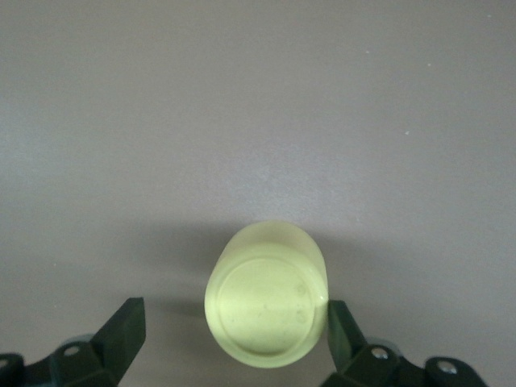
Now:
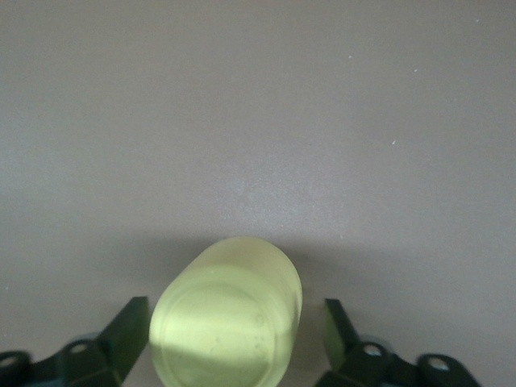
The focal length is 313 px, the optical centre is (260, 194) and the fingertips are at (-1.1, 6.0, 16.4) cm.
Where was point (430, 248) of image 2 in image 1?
[439, 230]
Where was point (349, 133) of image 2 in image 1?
[366, 124]
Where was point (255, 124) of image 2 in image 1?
[278, 115]
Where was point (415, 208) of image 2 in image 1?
[426, 193]
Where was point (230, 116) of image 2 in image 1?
[255, 108]
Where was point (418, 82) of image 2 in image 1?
[431, 75]
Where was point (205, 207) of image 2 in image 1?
[233, 192]
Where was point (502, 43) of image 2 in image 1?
[513, 37]
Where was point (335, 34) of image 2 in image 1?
[354, 30]
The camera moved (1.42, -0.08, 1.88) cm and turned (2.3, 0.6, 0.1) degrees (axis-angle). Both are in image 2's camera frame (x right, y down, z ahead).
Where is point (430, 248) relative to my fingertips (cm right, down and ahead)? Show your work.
Same point in image 1: (439, 230)
Lens distortion: small
Corrected for the turn = (439, 230) rotated by (-2.3, -0.6, -0.1) degrees = (436, 242)
Parallax in x = 436 − 430 = 6 px, too small to triangulate
Estimated depth ≈ 19.7 cm
Right of the camera = (x − centre x) × depth / focal length = (430 − 260) × 19.7 / 313 = 10.7 cm
Down from the camera = (y − centre y) × depth / focal length = (248 − 194) × 19.7 / 313 = 3.4 cm
Offset = (right, down, depth) − fingertips = (10.7, 3.4, 19.7) − (-1.1, 6.0, 16.4) = (11.8, -2.6, 3.3) cm
Would the fingertips close on that exact spot? no
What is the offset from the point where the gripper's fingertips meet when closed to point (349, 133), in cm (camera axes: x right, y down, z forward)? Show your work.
Same point in image 1: (366, 124)
Lens distortion: small
Corrected for the turn = (366, 124) rotated by (-2.3, -0.6, -0.1) degrees = (361, 137)
Parallax in x = 361 − 349 = 12 px
Pixels from centre = 361 − 260 = 101 px
Depth = (focal length × move right − pixels from centre × move ahead) / parallax = (313 × 1.42 − 101 × 1.88) / 12 = (444.46 − 189.88) / 12 = 254.58 / 12 = 21.2 cm
Right of the camera = (x − centre x) × depth / focal length = (349 − 260) × 21.2 / 313 = 6.0 cm
Down from the camera = (y − centre y) × depth / focal length = (133 − 194) × 21.2 / 313 = -4.1 cm
Offset = (right, down, depth) − fingertips = (6.0, -4.1, 21.2) − (-1.1, 6.0, 16.4) = (7.1, -10.1, 4.8) cm
Would the fingertips close on that exact spot? no
